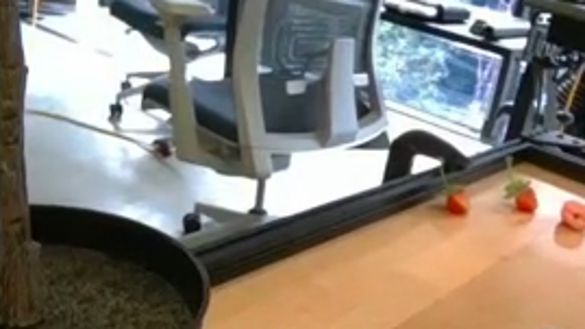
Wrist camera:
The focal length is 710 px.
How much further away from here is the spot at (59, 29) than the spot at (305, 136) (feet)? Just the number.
8.2
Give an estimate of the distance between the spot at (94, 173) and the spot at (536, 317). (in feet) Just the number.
8.3
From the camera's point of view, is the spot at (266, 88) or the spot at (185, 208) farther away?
spot at (185, 208)
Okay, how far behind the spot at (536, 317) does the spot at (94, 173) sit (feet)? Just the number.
7.7
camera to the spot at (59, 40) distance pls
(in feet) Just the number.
14.3
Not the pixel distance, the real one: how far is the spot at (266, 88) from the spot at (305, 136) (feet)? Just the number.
0.7
